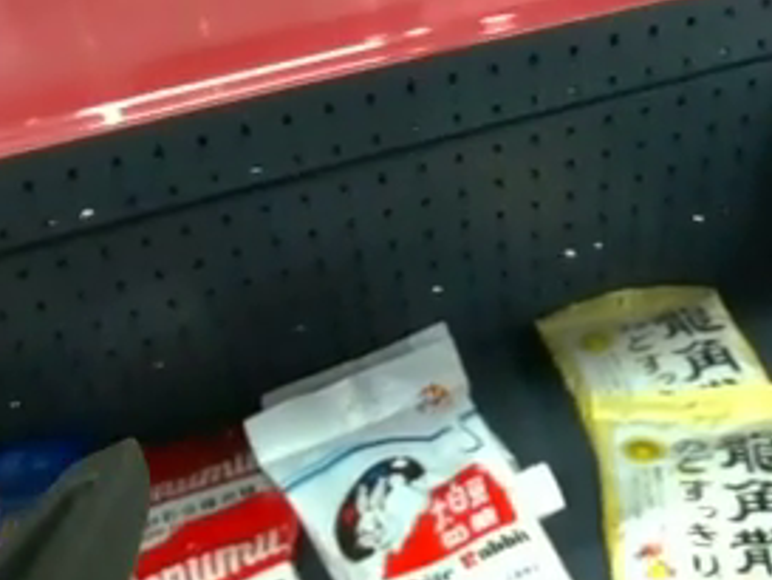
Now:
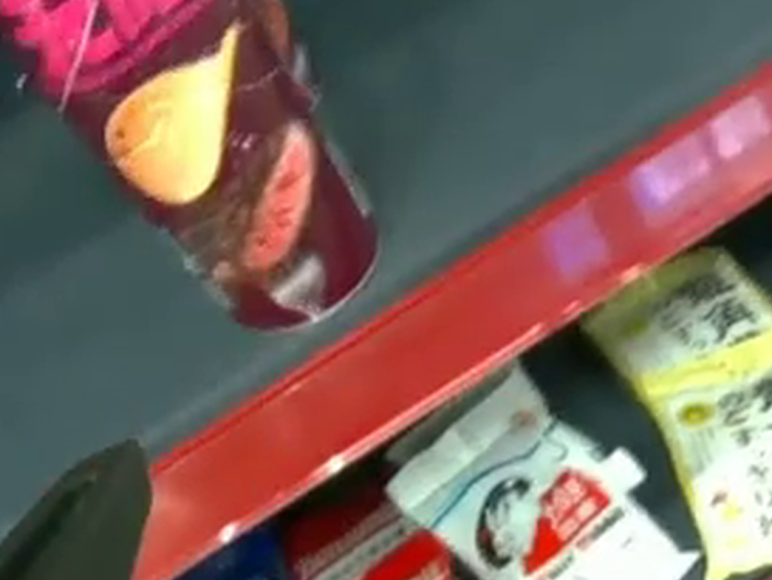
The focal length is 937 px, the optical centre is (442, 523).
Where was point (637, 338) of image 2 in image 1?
[596, 353]
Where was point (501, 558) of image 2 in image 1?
[361, 549]
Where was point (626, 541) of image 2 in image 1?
[522, 571]
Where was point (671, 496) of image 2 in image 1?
[589, 541]
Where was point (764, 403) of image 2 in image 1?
[728, 459]
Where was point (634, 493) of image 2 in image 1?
[546, 523]
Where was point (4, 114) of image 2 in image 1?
out of view
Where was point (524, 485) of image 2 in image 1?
[416, 470]
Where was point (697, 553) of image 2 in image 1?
out of view
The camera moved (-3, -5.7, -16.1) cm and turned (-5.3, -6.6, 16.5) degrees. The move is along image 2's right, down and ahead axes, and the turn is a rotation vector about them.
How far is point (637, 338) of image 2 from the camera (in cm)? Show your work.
In image 1: (596, 353)
Lens distortion: small
With the camera's turn undone = (596, 353) rotated by (5.3, 6.6, -16.5) degrees = (642, 203)
Parallax in y = 203 - 338 = -135 px
Pixels from centre = 203 - 523 = -320 px
Depth = (focal length * move down - pixels from centre * move ahead) / parallax = (937 * (-5.7) - (-320) * (-16.1)) / (-135) = (-5340.9 - 5152) / (-135) = -10492.9 / (-135) = 77.7 cm
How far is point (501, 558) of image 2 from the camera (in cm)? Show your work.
In image 1: (361, 549)
Lens distortion: small
With the camera's turn undone = (361, 549) rotated by (5.3, 6.6, -16.5) degrees = (466, 470)
Parallax in y = 470 - 558 = -88 px
Pixels from centre = 470 - 523 = -53 px
Depth = (focal length * move down - pixels from centre * move ahead) / parallax = (937 * (-5.7) - (-53) * (-16.1)) / (-88) = (-5340.9 - 853.3) / (-88) = -6194.2 / (-88) = 70.4 cm
